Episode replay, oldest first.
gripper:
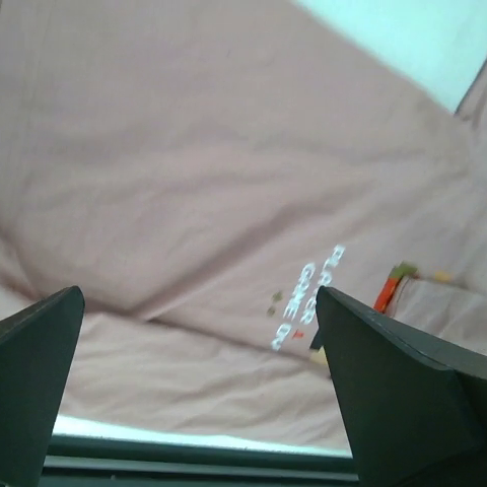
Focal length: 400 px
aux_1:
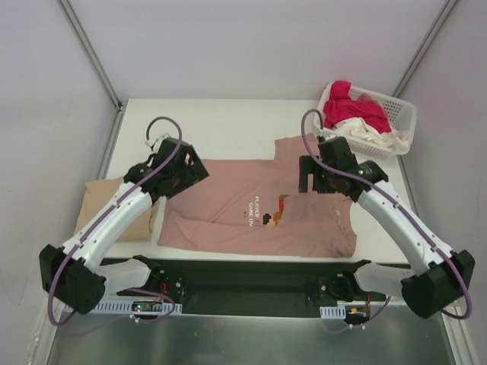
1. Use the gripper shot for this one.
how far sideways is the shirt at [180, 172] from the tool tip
Left by 1.5cm
